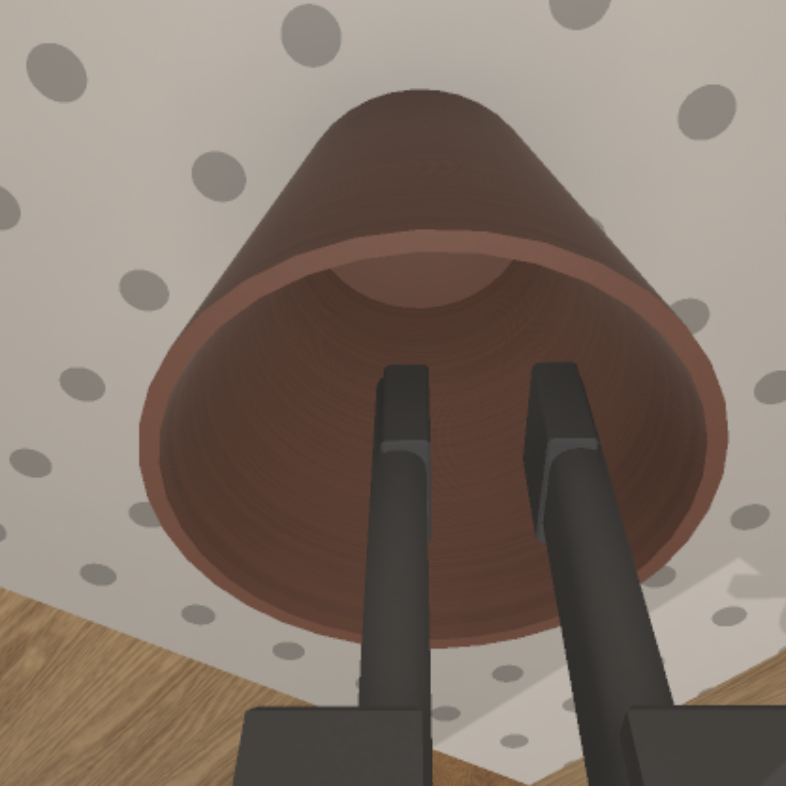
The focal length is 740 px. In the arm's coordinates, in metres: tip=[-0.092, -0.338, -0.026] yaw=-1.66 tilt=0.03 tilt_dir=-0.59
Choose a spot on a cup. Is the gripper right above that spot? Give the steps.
Cup: at (322, 346)
Where the gripper would land: (454, 233)
Offset right in the image ~ -0.034 m
Offset up in the image ~ -0.015 m
Image right, in the arm's axes = (cos(yaw), sin(yaw)) = (cos(-1.66), sin(-1.66)) = (-0.089, -0.996)
Image up, in the arm's axes = (-sin(yaw), cos(yaw)) = (0.996, -0.089)
Move = offset right * image right + offset up * image up = -0.034 * (-0.089, -0.996) + (-0.015) * (0.996, -0.089) = (-0.012, 0.035) m
New position = tip + move = (-0.092, -0.338) + (-0.012, 0.035) = (-0.104, -0.303) m
Distance to move = sqrt((-0.012)**2 + 0.035**2) = 0.037 m
Lined up (within 0.02 m)? 0.037 >= 0.02, so no
